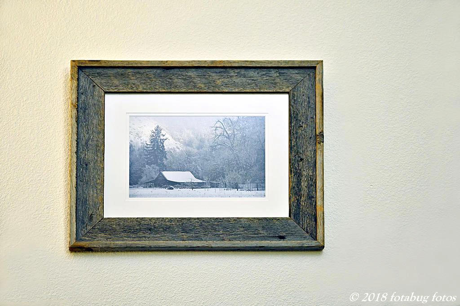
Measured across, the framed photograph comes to 57.3 cm.
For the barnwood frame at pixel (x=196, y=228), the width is 57.4 cm.
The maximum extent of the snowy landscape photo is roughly 31.1 cm.
